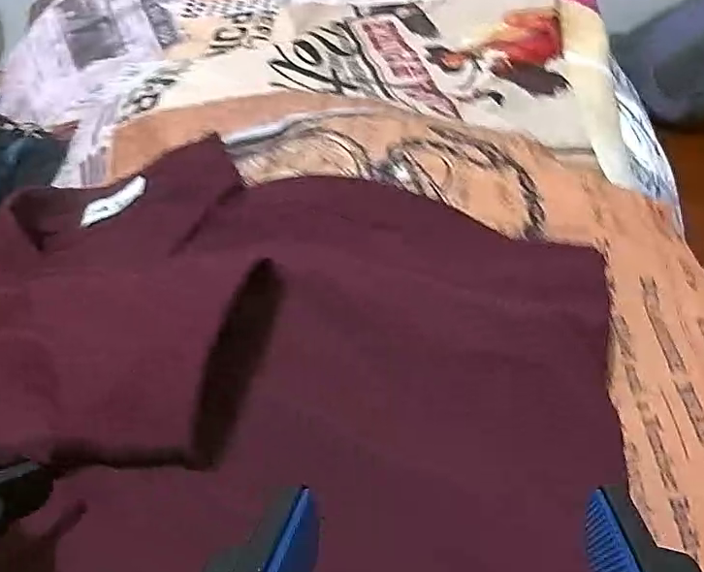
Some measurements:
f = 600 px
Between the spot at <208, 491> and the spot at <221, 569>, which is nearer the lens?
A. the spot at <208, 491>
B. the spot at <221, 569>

B

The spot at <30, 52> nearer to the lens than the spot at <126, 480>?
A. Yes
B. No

B

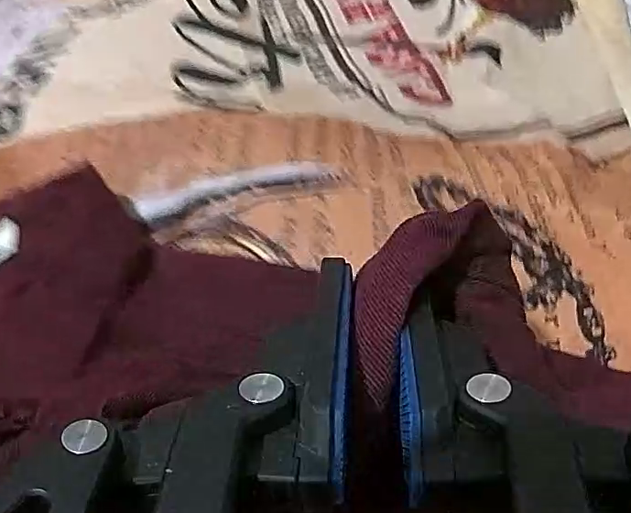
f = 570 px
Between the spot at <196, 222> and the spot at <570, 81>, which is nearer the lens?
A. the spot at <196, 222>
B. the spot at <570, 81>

A

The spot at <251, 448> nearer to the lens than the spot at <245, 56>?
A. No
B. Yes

B

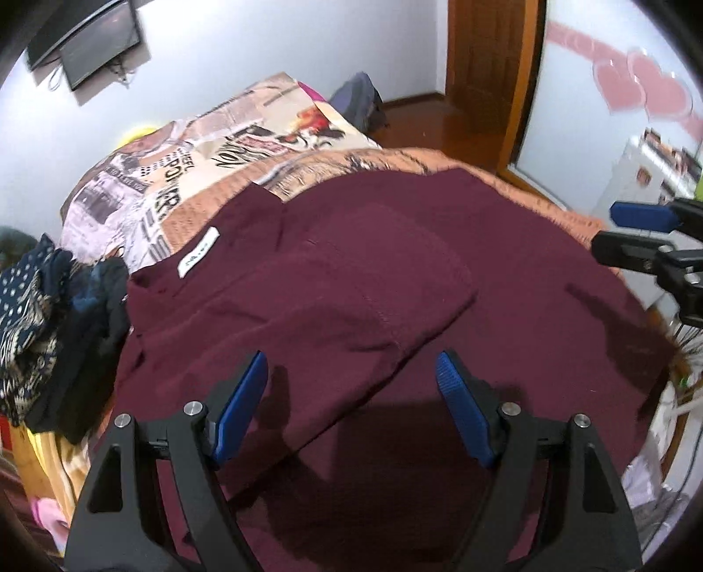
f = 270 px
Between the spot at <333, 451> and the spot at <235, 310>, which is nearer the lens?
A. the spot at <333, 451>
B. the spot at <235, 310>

A

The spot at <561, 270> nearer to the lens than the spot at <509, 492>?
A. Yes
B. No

B

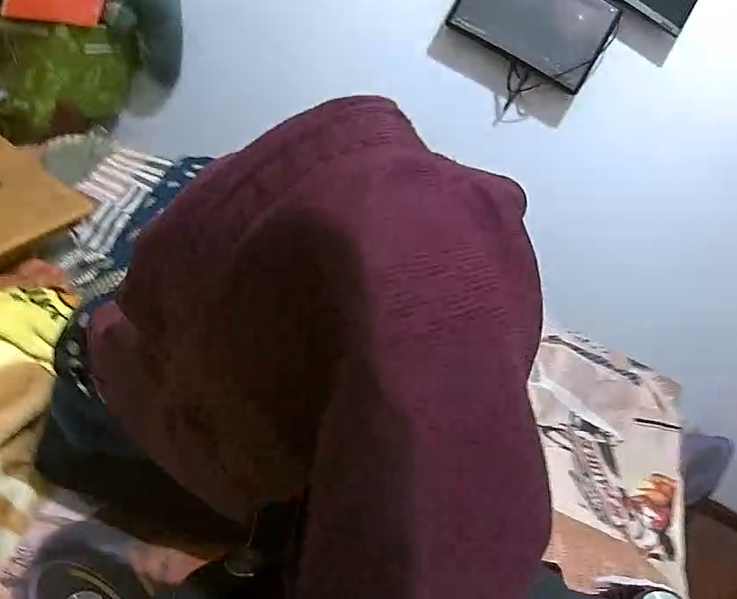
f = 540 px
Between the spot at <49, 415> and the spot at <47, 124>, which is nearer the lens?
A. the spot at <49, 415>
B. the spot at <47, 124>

A

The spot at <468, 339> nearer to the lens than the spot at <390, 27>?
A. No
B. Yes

B

